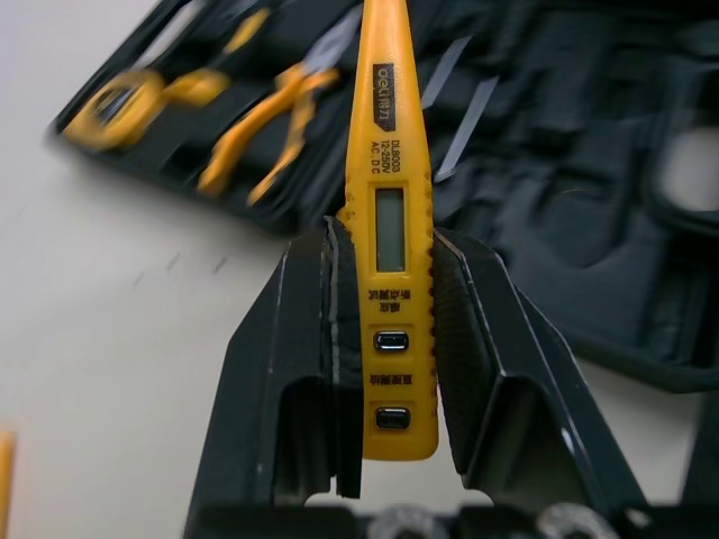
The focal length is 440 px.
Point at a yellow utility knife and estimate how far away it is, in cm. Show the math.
Pixel: (385, 216)
Endpoints: (349, 232), (431, 228)
Size in the image = sqrt((431 - 349)^2 + (232 - 228)^2) = 82 px
Real size ≈ 1.6 cm
Distance from the camera = focal length * real size / size in the image = 440 * 1.6 / 82 = 8.6 cm
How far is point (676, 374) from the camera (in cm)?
17.1
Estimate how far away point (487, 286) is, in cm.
6.8
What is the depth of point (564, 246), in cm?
21.9
